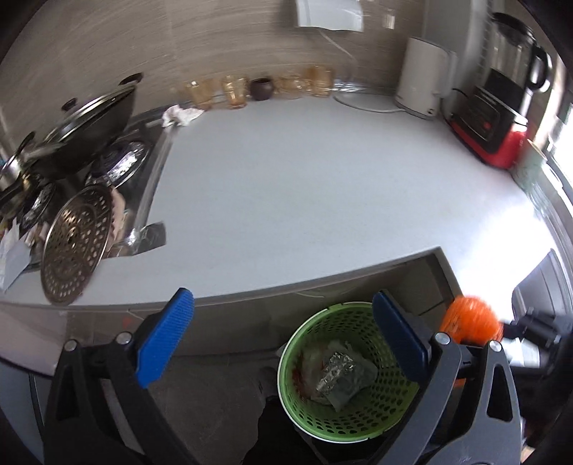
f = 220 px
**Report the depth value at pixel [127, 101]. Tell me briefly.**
0.294 m from the camera.

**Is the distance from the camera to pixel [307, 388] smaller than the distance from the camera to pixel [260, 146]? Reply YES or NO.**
NO.

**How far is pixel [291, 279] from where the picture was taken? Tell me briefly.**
The camera is 0.240 m from pixel [291, 279].

